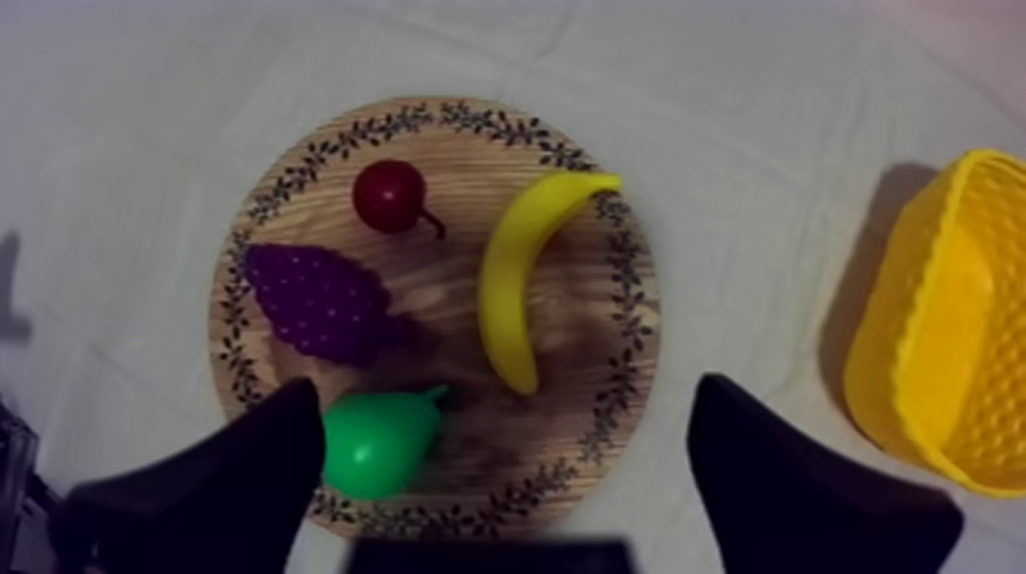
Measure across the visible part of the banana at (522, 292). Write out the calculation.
Actual size ~ 12.7 cm
Opposite edges: (492, 365), (572, 172)
Size in the image = sqrt((572 - 492)**2 + (365 - 172)**2) = 209 px
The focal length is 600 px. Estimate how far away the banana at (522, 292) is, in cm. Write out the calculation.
Depth = focal length * actual size / size in the image = 600 * 12.7 / 209 = 36.5 cm
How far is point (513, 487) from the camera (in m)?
0.36
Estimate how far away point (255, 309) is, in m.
0.37
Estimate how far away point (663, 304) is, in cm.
38.4
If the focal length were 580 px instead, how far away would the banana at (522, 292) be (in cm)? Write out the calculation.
Depth = focal length * actual size / size in the image = 580 * 12.7 / 209 = 35.2 cm
